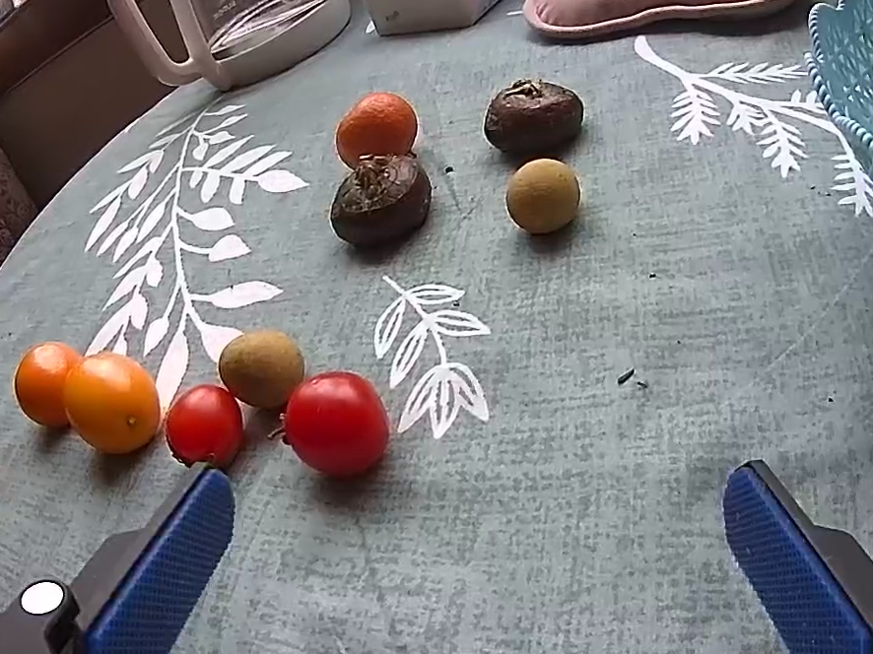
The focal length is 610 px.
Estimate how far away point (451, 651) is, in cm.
11.9
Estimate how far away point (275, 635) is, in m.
0.131
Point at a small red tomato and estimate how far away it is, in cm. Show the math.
Location: (334, 420)
Opposite edges: (323, 373), (348, 475)
Size in pixels = √((348 - 323)² + (475 - 373)²) = 105 px
Real size ≈ 2.9 cm
Depth = focal length · real size / size in pixels = 610 · 2.9 / 105 = 16.8 cm
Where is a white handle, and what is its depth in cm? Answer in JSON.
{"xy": [175, 73], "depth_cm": 45.1}
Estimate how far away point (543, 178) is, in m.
0.203
